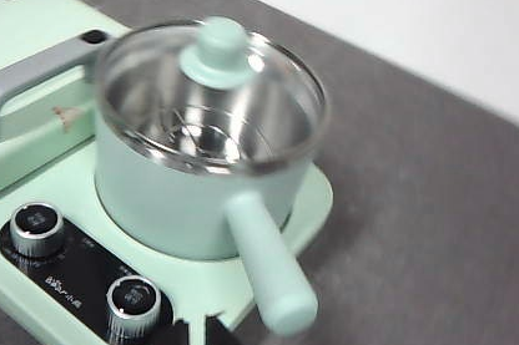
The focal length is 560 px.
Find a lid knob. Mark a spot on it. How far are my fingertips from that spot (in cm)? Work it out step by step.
Where the fingertips would meet: pixel (199, 337), depth ≈ 12.3 cm
Lid knob: pixel (213, 61), depth ≈ 34.3 cm
Forward = object depth - fingertip depth = 34.3 - 12.3 = 22.0 cm
Right of the fingertips ≈ 1.1 cm
Down from the fingertips ≈ -11.6 cm
Total distance = √(forward² + right² + down²) = √(22.0² + 1.1² + (-11.6)²) = 24.9 cm
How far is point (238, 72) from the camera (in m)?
0.351
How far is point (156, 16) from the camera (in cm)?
70.4
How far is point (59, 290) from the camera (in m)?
0.347
